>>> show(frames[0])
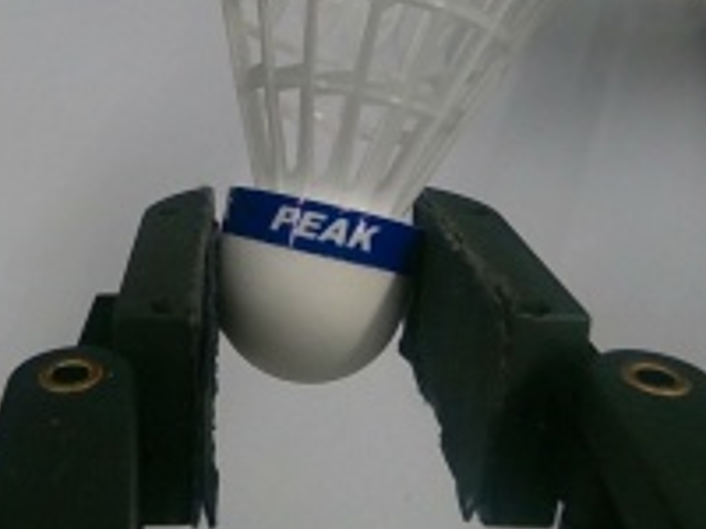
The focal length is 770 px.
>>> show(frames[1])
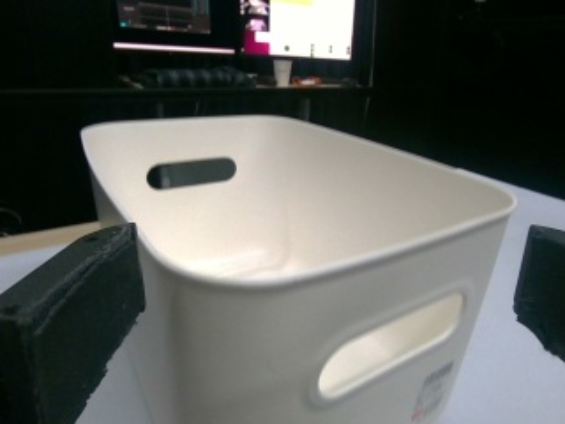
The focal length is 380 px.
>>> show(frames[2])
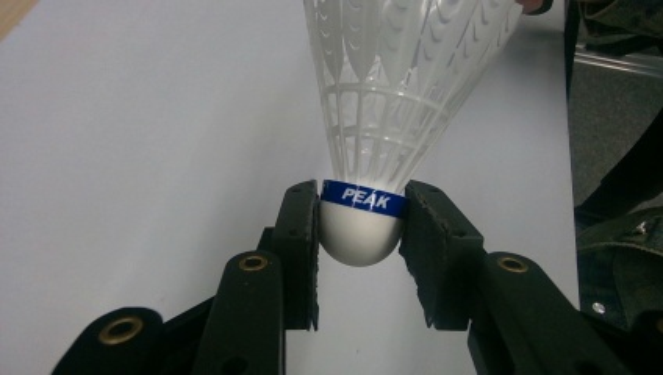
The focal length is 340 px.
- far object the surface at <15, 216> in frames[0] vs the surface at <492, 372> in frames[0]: the surface at <15, 216> in frames[0]
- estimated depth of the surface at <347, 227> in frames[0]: 8.9 cm
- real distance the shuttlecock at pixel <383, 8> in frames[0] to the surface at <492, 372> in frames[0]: 3.9 cm
